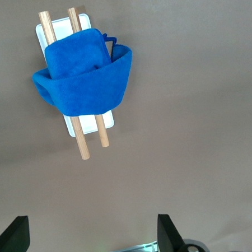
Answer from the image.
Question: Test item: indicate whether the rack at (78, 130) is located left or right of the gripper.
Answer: It's left for the rack at (78, 130).

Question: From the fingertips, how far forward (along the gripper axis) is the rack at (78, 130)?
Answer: I'd say 8.3 in.

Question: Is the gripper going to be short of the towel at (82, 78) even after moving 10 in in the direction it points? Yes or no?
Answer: no

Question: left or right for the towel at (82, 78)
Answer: Looks like left.

